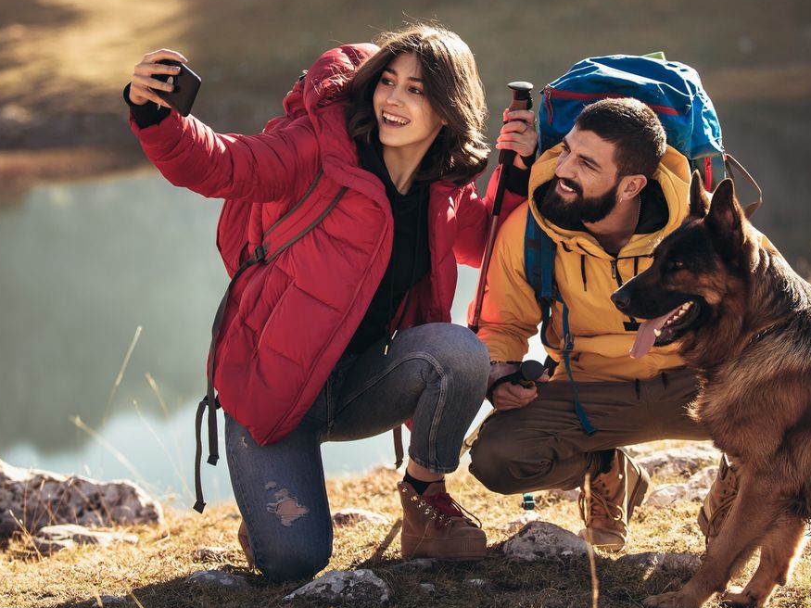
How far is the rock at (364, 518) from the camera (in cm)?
590.6
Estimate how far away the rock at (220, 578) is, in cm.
475.8
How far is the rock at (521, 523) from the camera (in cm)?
569.1
